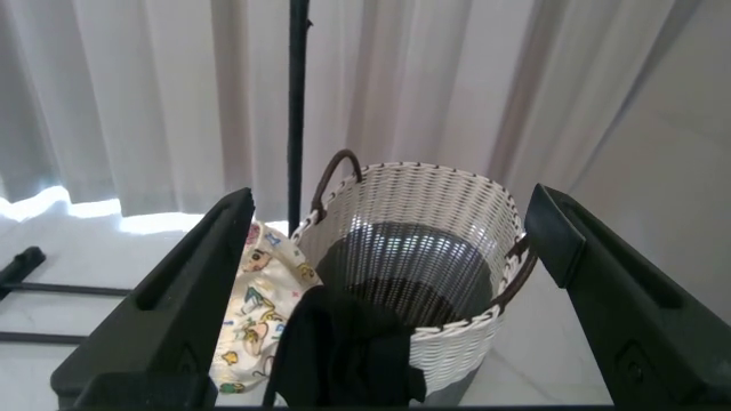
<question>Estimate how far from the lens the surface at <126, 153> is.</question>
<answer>108.8 centimeters.</answer>
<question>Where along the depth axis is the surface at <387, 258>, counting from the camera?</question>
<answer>83.6 centimeters.</answer>
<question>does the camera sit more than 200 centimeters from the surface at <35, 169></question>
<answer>No.</answer>
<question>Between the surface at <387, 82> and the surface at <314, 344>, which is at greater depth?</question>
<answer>The surface at <387, 82>.</answer>
